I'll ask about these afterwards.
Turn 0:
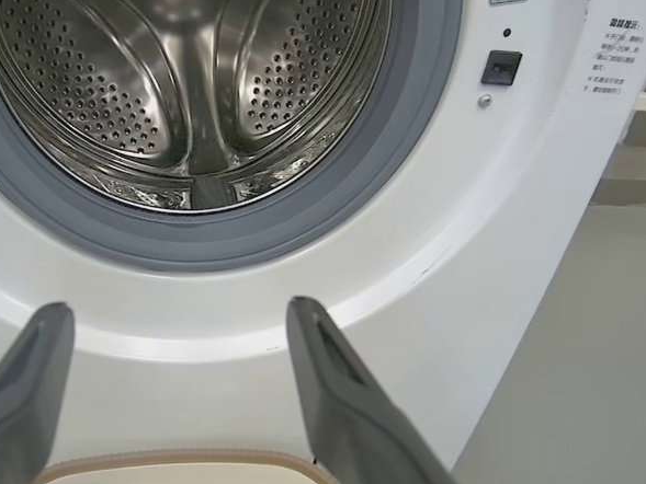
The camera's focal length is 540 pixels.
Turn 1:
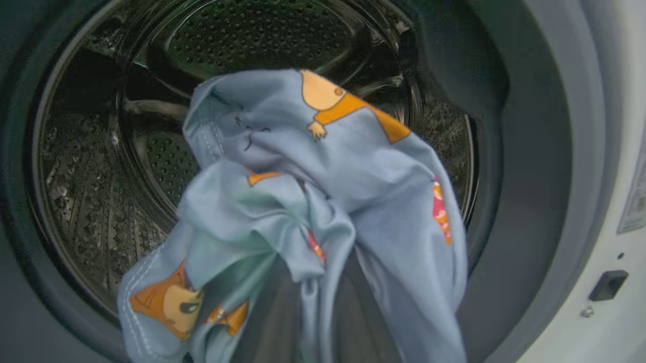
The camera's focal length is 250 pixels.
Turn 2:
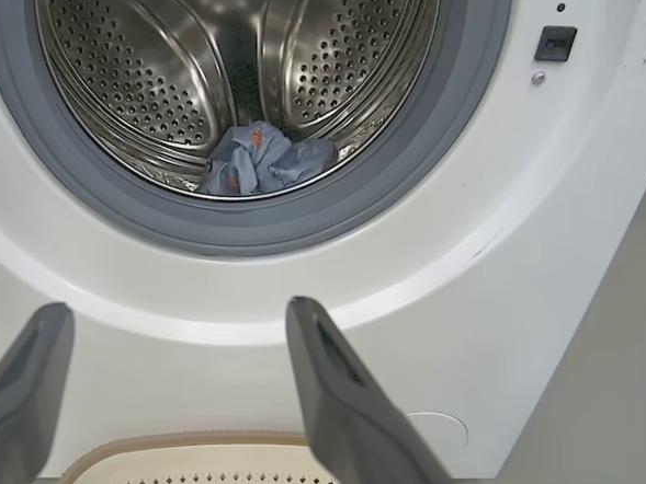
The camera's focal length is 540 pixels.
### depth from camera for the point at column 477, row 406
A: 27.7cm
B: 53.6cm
B

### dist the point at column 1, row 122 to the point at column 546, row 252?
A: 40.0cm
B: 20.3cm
A

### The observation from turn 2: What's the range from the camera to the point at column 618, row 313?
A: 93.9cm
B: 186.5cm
A

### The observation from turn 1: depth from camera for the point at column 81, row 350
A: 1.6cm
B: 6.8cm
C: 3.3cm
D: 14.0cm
D

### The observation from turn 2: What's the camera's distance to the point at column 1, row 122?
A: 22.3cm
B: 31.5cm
B

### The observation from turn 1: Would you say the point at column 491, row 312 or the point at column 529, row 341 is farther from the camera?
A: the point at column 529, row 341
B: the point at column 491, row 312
B

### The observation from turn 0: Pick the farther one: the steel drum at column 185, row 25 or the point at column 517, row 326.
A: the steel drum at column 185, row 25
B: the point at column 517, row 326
A

